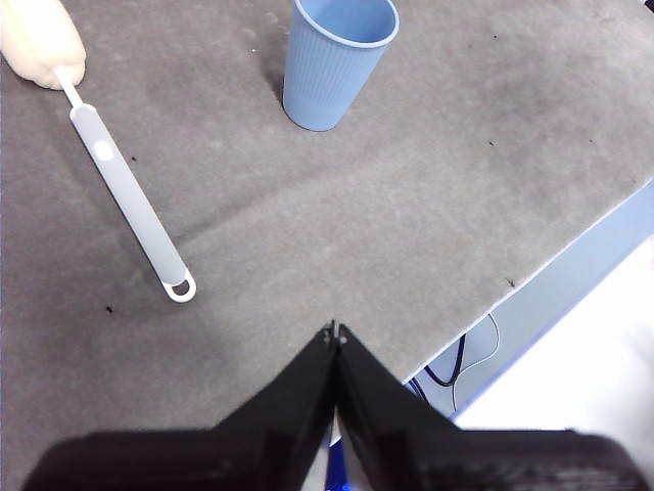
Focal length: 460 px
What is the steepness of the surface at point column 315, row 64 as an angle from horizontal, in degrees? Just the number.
80
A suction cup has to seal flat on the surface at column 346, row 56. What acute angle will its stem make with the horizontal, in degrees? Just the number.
6
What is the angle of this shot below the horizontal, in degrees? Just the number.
58
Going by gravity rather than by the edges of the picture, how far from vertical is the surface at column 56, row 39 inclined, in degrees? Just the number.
59
